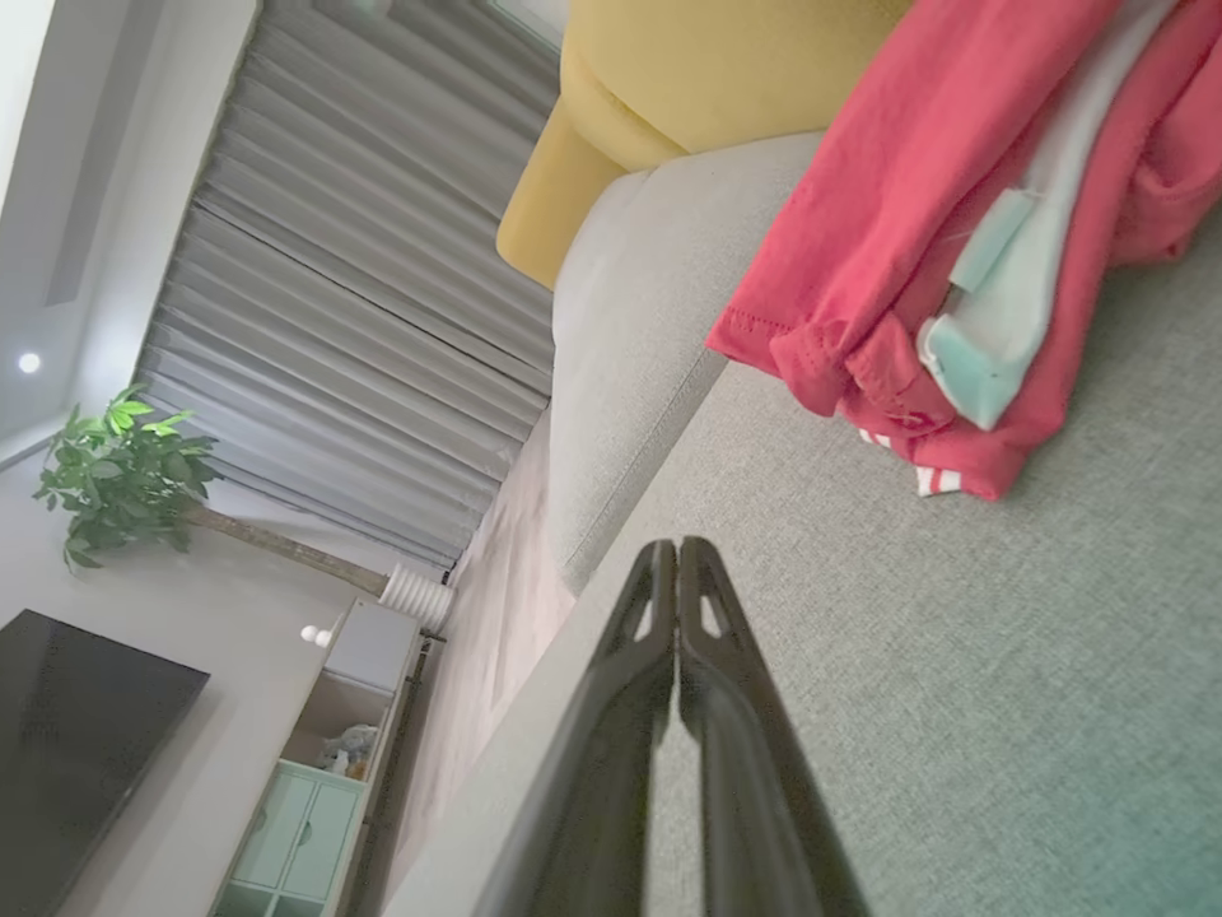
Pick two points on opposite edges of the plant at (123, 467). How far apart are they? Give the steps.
Actual size ~ 67.6 cm
Edges: (111, 401), (137, 540)
Size in the image = sqrt((137 - 111)**2 + (540 - 401)**2) = 141 px
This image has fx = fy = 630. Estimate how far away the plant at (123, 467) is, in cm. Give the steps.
Distance = focal length * actual size / size in the image = 630 * 67.6 / 141 = 302.0 cm
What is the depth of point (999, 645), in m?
0.15
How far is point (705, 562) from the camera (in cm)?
9.8
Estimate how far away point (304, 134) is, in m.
3.04
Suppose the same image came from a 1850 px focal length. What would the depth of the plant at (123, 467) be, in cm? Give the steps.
Distance = focal length * actual size / size in the image = 1850 * 67.6 / 141 = 887.0 cm
